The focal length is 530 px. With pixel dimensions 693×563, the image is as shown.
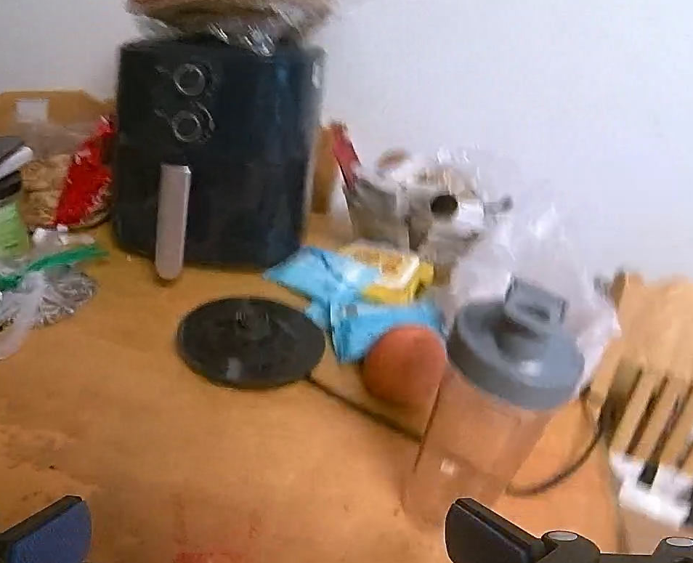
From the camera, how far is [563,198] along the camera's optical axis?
960 millimetres

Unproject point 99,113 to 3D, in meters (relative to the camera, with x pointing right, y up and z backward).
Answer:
(-0.448, 0.333, -0.924)

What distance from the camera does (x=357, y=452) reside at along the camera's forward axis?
457 mm

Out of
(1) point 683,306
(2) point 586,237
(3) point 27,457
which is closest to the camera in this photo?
(3) point 27,457

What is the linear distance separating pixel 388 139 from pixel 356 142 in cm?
5.8

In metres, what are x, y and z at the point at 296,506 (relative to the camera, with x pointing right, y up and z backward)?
(-0.037, -0.173, -0.394)

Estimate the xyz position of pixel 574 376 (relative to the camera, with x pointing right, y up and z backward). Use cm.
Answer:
(14.2, -5.3, -31.3)

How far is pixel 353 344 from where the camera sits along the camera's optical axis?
56.4 centimetres

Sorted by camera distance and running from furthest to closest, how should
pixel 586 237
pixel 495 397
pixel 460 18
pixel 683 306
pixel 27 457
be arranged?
pixel 586 237, pixel 460 18, pixel 683 306, pixel 27 457, pixel 495 397

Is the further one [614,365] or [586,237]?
[586,237]

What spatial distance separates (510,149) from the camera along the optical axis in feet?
3.061

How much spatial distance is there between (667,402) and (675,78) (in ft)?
1.980

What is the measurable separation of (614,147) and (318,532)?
2.837ft

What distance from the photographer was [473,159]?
2.714 ft

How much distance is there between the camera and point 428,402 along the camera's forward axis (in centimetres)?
53.2

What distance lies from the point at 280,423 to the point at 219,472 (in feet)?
0.261

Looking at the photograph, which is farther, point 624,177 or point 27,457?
point 624,177

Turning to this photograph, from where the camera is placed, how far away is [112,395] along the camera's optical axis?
459 mm

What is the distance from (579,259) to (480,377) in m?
0.353

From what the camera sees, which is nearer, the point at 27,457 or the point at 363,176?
the point at 27,457

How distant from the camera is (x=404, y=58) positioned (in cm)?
88.1

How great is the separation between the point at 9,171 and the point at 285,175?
351 millimetres

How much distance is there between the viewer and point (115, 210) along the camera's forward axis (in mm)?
676
